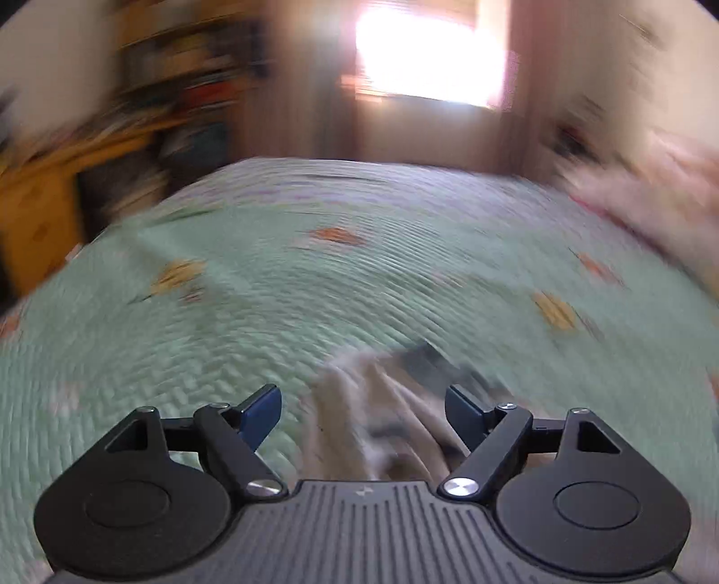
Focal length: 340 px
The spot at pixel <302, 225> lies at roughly 66.2 centimeters from the camera.
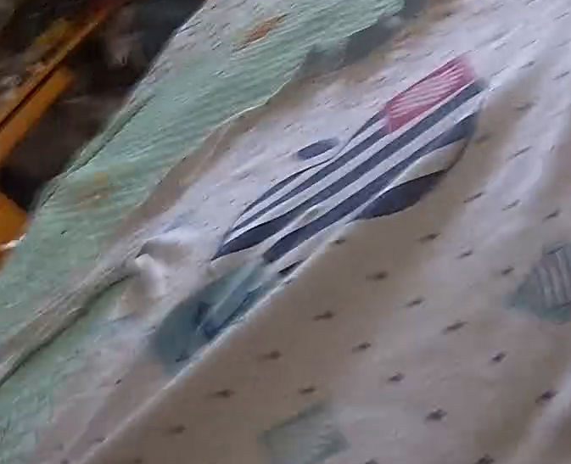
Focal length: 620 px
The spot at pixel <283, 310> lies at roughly 24.2 centimeters from the camera.
